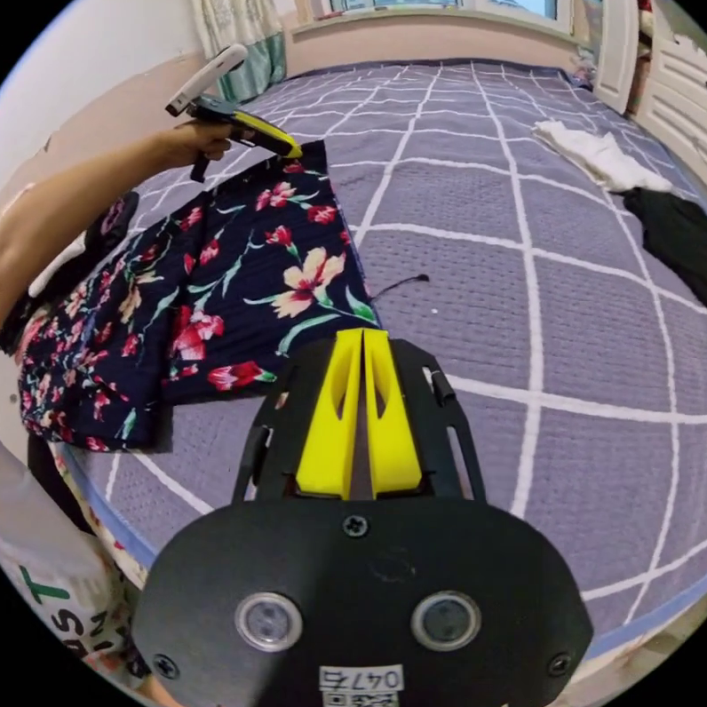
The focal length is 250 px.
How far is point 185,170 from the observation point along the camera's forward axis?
630mm

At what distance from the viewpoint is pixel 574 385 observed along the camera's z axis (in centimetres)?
18.3

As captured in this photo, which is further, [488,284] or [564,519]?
[488,284]

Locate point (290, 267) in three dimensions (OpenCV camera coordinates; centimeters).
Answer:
(-8.3, -11.0, 30.8)

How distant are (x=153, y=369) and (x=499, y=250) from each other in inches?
18.57

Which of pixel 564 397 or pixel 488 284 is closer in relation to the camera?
pixel 564 397

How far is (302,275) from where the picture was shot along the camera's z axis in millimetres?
299

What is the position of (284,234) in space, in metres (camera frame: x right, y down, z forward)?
(-0.105, -0.174, 0.338)

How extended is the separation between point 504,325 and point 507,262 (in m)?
0.091

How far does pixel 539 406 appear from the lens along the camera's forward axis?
0.187m

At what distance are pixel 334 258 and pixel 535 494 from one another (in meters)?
0.336

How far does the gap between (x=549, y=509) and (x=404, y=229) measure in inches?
14.11

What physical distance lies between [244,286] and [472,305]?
0.929 ft

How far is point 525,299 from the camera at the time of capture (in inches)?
8.99

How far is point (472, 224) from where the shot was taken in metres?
0.285

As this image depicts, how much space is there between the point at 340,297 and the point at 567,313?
0.261 metres

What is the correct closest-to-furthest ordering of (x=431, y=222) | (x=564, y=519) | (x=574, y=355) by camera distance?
(x=564, y=519), (x=574, y=355), (x=431, y=222)

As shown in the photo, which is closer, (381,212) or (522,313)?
(522,313)

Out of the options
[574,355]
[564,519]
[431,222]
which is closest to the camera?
[564,519]

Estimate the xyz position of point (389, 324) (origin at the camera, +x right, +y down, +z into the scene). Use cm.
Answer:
(3.7, -3.0, 25.3)

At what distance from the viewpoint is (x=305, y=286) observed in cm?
29.2

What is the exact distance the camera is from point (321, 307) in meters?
0.272

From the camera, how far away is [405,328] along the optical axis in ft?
0.813
